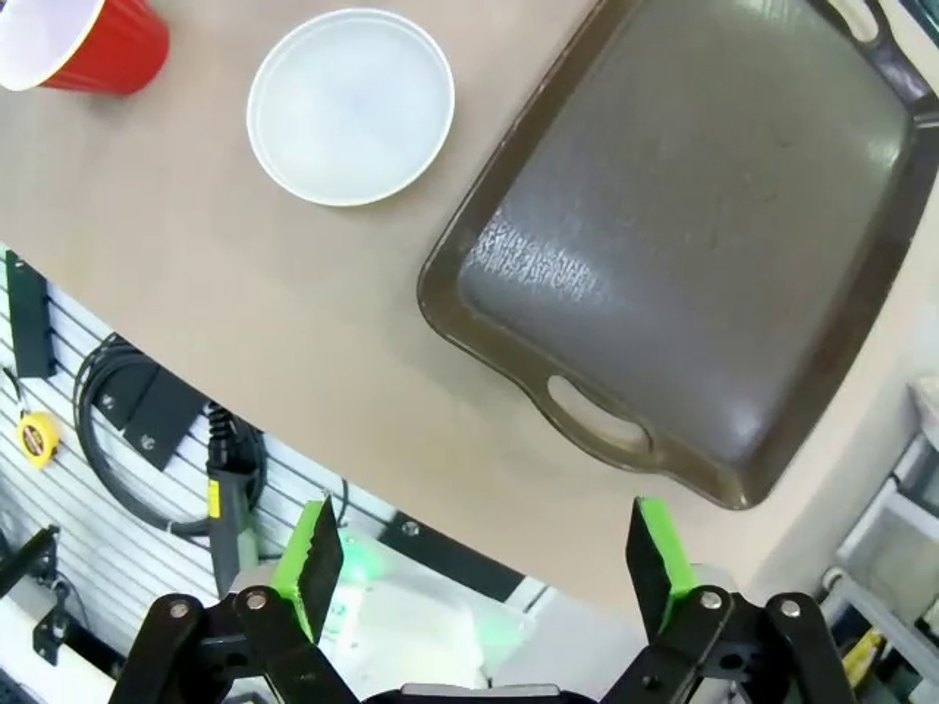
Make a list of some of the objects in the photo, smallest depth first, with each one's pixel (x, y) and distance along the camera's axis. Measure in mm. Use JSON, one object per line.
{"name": "white plastic lid", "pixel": [352, 106], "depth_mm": 294}
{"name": "brown plastic tray", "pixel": [691, 230], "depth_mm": 314}
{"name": "yellow tape roll", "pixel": [37, 436], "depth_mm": 472}

